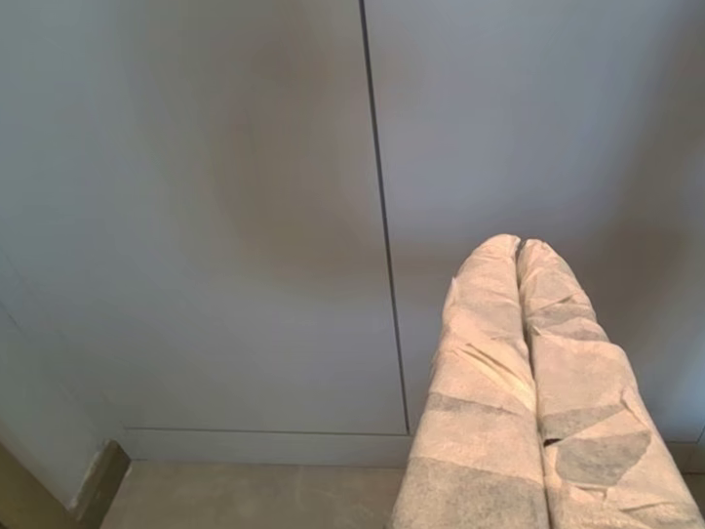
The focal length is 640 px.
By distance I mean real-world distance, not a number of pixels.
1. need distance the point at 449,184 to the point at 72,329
That's roughly 54cm.
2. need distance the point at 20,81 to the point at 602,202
That's roughly 56cm.
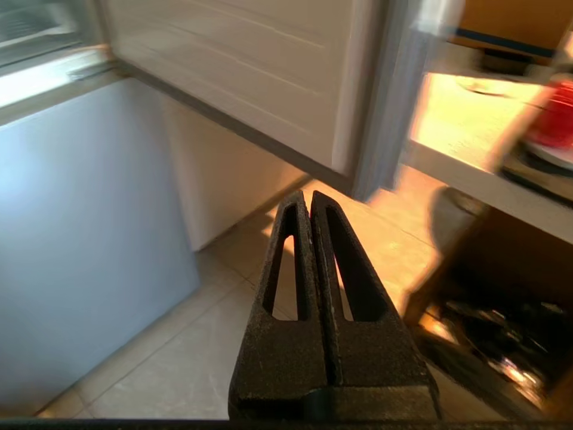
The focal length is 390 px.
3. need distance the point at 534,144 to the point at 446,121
That's roughly 11cm.
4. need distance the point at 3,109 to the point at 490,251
That's roughly 130cm.
